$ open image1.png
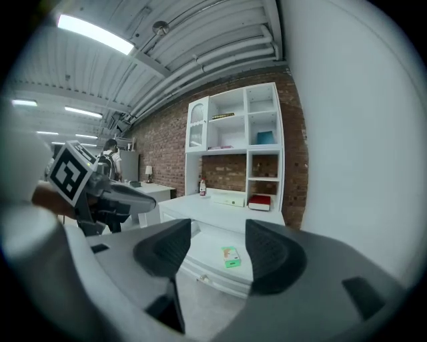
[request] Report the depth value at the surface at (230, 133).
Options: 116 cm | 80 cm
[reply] 116 cm
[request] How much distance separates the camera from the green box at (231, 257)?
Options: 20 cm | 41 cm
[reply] 41 cm
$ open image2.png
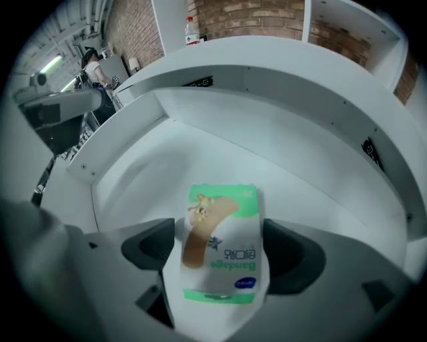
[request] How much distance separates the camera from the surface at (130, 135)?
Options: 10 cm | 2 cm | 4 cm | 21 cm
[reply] 21 cm
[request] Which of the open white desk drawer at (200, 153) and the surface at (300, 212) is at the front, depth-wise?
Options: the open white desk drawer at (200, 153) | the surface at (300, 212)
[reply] the surface at (300, 212)
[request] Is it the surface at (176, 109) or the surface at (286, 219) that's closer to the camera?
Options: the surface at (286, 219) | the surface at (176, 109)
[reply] the surface at (286, 219)
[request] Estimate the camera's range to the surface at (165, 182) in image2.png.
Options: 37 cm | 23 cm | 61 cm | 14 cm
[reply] 14 cm
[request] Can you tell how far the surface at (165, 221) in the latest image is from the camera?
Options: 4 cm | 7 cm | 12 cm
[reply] 7 cm
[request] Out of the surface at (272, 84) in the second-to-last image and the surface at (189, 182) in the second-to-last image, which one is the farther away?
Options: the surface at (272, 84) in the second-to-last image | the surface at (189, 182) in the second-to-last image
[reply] the surface at (189, 182) in the second-to-last image
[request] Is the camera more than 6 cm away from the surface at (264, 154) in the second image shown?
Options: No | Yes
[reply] Yes
